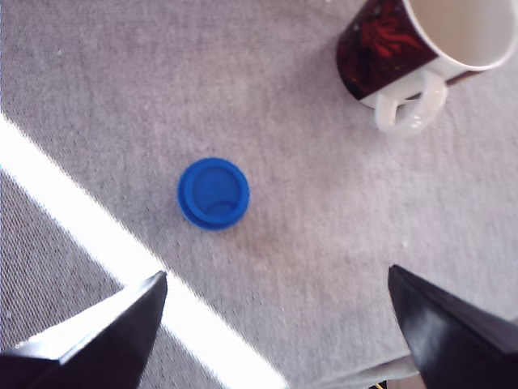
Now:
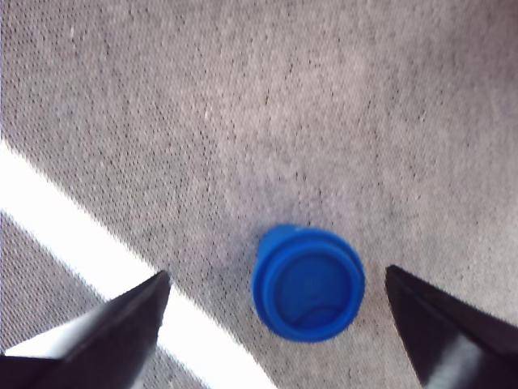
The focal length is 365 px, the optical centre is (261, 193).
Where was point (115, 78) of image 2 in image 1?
[85, 80]
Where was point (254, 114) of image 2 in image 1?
[178, 109]
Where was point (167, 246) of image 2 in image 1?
[115, 193]
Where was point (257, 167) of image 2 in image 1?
[181, 142]
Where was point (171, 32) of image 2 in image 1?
[124, 57]
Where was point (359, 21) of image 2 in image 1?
[241, 62]
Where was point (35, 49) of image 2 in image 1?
[33, 60]
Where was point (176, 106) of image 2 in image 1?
[125, 100]
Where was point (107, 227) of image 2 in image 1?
[71, 176]
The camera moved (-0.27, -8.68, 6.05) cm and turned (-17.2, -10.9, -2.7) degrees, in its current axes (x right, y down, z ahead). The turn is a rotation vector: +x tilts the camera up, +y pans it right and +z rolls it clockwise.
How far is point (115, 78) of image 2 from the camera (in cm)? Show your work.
Same point in image 1: (85, 80)
Lens distortion: small
With the camera's turn undone = (85, 80) rotated by (17.2, 10.9, 2.7) degrees = (154, -50)
Parallax in y = -50 - 78 = -128 px
Pixels from centre = -50 - 193 = -243 px
Depth = (focal length * move down - pixels from centre * move ahead) / parallax = (365 * (-8.68) - (-243) * 6.05) / (-128) = (-3168.2 - (-1470.15)) / (-128) = -1698.05 / (-128) = 13.3 cm
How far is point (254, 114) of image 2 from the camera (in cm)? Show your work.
Same point in image 1: (178, 109)
Lens distortion: small
With the camera's turn undone = (178, 109) rotated by (17.2, 10.9, 2.7) degrees = (251, -18)
Parallax in y = -18 - 114 = -132 px
Pixels from centre = -18 - 193 = -211 px
Depth = (focal length * move down - pixels from centre * move ahead) / parallax = (365 * (-8.68) - (-211) * 6.05) / (-132) = (-3168.2 - (-1276.55)) / (-132) = -1891.65 / (-132) = 14.3 cm
